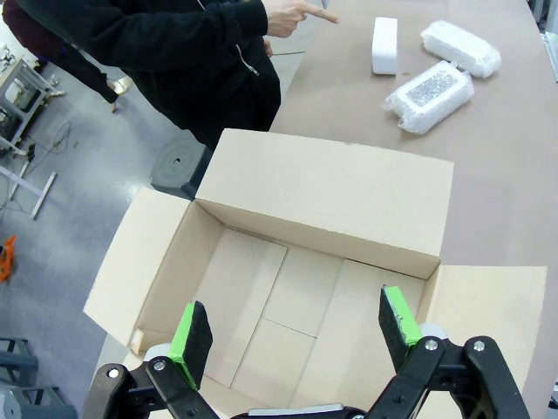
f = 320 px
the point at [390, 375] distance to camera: 371 millimeters
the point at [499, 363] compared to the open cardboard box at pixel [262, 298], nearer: the point at [499, 363]
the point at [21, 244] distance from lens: 2293 millimeters
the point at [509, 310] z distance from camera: 236 millimeters
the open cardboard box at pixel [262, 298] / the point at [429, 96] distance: 431 millimeters
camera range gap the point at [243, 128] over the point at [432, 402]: 610 millimeters
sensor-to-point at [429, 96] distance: 467 millimeters
